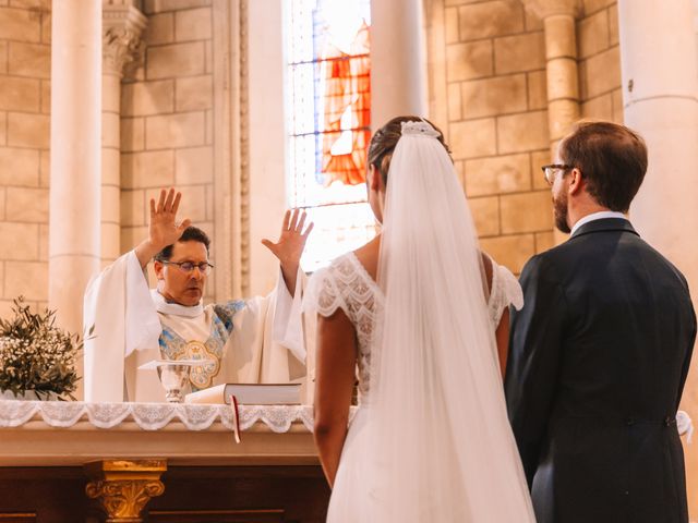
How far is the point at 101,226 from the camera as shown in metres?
11.4

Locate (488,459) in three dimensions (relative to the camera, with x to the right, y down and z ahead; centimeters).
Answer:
(34, 49, 296)

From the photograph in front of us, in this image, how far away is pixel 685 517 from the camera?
3309mm

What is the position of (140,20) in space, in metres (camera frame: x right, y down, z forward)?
(-2.05, -2.37, 11.78)

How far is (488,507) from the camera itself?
2898mm

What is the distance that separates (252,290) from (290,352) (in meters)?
5.17

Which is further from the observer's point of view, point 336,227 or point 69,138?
point 336,227

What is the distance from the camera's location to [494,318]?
3.13 meters

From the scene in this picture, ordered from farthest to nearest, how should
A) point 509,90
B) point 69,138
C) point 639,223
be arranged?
point 509,90, point 69,138, point 639,223

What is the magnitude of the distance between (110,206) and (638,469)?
8914mm

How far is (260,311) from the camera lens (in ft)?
20.0

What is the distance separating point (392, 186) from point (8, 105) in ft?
29.6

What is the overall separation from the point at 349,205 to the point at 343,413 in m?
8.71

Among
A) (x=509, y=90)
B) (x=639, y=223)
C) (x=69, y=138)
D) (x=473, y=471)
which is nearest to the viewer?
(x=473, y=471)

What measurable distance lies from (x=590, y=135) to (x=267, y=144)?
8.49 metres

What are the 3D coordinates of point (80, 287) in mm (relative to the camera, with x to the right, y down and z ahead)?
(-1984, 189, 8867)

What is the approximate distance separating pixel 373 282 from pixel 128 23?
9231mm

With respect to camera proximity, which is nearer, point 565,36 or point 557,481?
point 557,481

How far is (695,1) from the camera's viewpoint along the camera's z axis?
31.9ft

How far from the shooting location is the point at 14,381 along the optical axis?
14.6 ft

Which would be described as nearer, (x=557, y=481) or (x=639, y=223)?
(x=557, y=481)

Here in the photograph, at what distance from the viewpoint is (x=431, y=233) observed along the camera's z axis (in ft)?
10.0

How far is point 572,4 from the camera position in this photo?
10.5 metres
